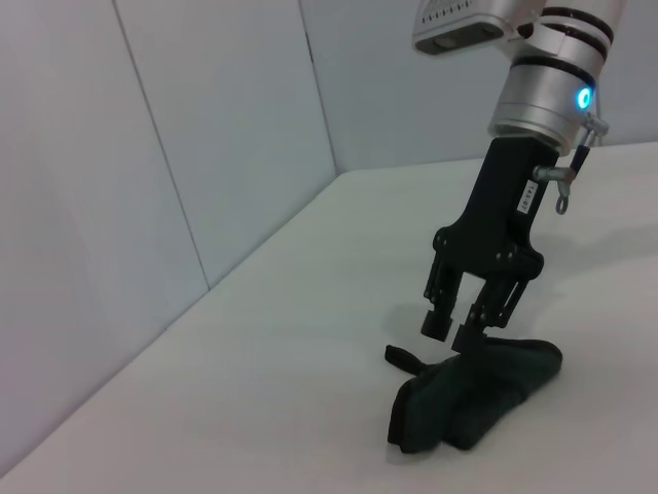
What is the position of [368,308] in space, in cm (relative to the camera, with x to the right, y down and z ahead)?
(4.5, 5.6, 60.2)

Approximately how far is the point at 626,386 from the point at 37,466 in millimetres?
435

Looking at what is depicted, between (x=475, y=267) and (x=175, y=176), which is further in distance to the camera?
(x=175, y=176)

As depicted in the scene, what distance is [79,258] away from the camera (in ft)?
1.829

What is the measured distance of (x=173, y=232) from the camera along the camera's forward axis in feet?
2.182

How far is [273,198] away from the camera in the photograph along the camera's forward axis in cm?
85.0

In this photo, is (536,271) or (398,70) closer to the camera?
(536,271)

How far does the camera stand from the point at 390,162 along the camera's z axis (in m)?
0.999

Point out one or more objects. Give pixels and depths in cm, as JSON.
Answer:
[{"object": "rag", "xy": [473, 396], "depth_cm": 41.4}]

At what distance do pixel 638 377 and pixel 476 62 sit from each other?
56.0 cm

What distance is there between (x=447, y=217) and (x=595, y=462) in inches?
16.79

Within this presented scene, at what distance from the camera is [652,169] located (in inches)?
30.29

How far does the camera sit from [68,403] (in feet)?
1.793

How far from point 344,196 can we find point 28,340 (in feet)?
1.702

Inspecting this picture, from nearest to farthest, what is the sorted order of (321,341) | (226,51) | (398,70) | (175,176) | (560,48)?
(560,48) → (321,341) → (175,176) → (226,51) → (398,70)

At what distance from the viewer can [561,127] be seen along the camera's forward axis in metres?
0.398

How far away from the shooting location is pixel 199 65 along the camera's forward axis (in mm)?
705

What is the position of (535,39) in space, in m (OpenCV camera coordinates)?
(0.134, -0.133, 0.398)
